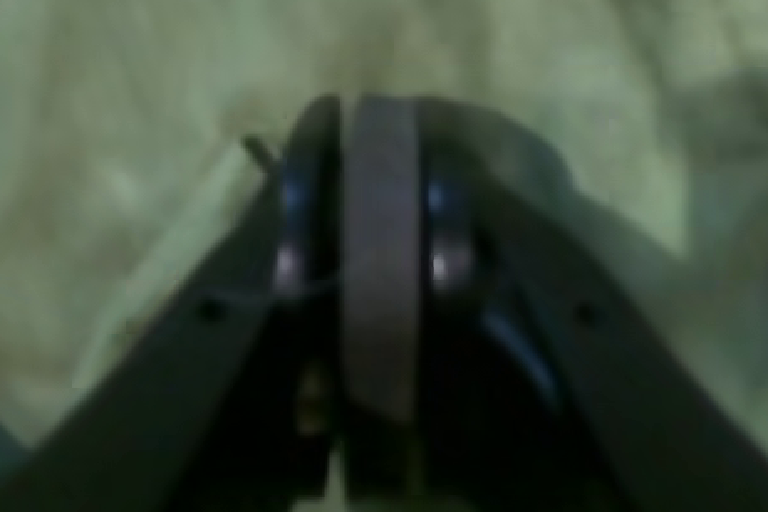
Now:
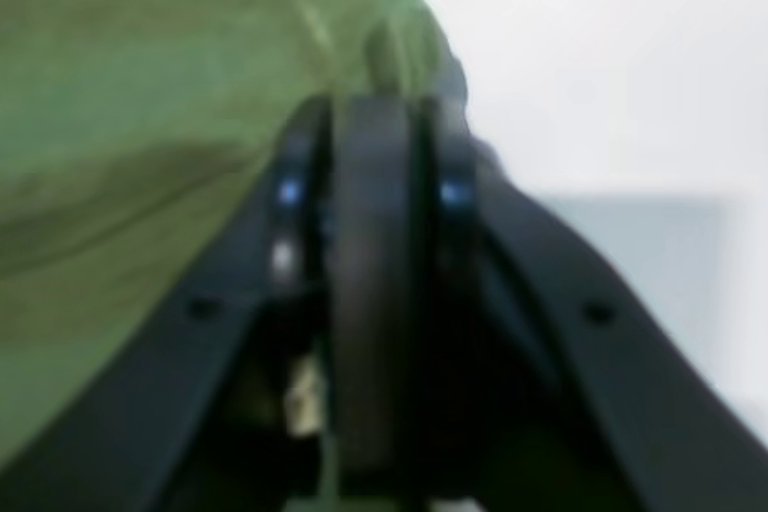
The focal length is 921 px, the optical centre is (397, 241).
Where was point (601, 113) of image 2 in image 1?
out of view
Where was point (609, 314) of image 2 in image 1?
on the gripper
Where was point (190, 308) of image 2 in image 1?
on the gripper
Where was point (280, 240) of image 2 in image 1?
on the gripper
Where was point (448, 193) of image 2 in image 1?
on the gripper
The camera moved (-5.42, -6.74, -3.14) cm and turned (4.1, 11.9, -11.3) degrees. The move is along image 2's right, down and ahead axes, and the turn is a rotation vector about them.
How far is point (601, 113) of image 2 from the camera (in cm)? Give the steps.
Same point in image 1: out of view, so can't triangulate
Depth: about 13.4 cm
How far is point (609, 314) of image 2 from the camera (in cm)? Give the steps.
Same point in image 1: it moves with the camera, so can't triangulate
Depth: about 8.2 cm
